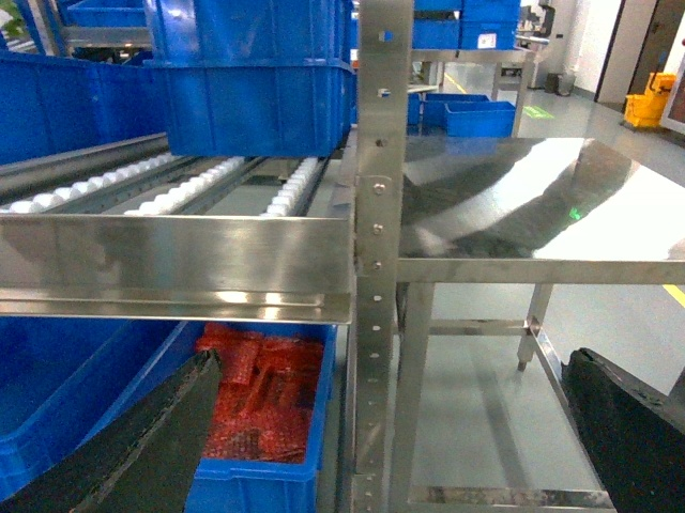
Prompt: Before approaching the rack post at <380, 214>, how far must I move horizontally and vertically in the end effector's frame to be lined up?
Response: Aligning the claw with the rack post at <380, 214> in the end effector's frame takes 2.0 cm right and 12.2 cm down.

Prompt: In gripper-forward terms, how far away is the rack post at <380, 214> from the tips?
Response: Along the tool axis, the rack post at <380, 214> sits beyond the tool tip by 37.1 cm.

